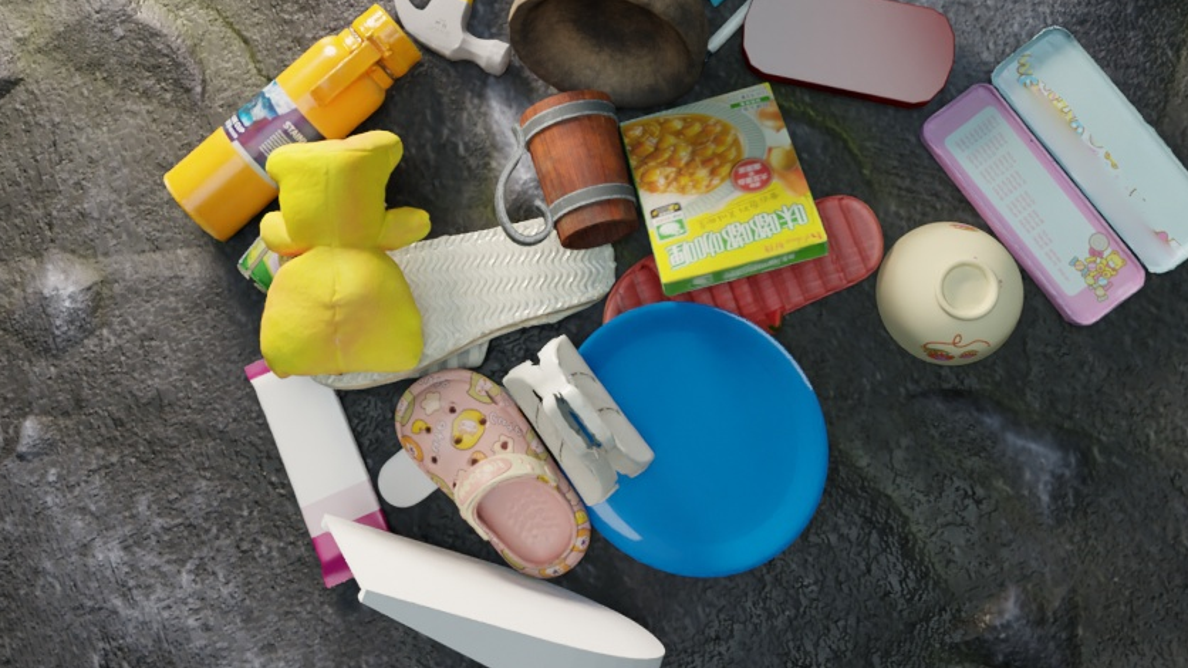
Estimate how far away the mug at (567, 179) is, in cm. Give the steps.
Edges: (569, 92), (570, 249)
Real size across the line of sight ≈ 12.8 cm
Size in pixels = √((570 − 569)² + (249 − 92)²) = 157 px
Focal length ≈ 1300 px
Depth = focal length × real size ÷ size in pixels = 1300 × 12.8 ÷ 157 = 106.0 cm
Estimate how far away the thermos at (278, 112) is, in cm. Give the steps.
Edges: (188, 215), (400, 26)
Real size across the line of sight ≈ 23.9 cm
Size in pixels = √((400 − 188)² + (215 − 26)²) = 284 px
Depth = focal length × real size ÷ size in pixels = 1300 × 23.9 ÷ 284 = 109.4 cm
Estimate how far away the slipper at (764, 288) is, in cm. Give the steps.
Edges: (604, 321), (881, 228)
Real size across the line of sight ≈ 23.9 cm
Size in pixels = √((881 − 604)² + (321 − 228)²) = 292 px
Depth = focal length × real size ÷ size in pixels = 1300 × 23.9 ÷ 292 = 106.4 cm
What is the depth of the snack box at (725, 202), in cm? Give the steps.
Edges: (699, 100), (747, 276)
Real size across the line of sight ≈ 14.8 cm
Size in pixels = √((747 − 699)² + (276 − 100)²) = 182 px
Depth = focal length × real size ÷ size in pixels = 1300 × 14.8 ÷ 182 = 105.7 cm
